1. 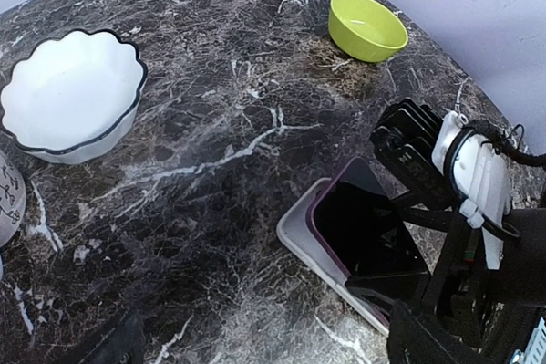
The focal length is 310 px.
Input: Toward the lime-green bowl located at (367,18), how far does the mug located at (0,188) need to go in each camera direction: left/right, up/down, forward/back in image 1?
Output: right by 13.2 in, up by 8.8 in and forward by 9.1 in
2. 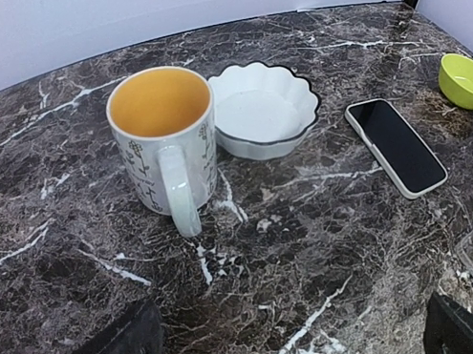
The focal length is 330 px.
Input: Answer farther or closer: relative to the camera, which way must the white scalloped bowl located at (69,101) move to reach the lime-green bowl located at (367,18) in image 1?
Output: farther
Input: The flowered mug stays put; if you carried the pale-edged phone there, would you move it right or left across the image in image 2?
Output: left
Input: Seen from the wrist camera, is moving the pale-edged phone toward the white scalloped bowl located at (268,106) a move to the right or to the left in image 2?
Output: left
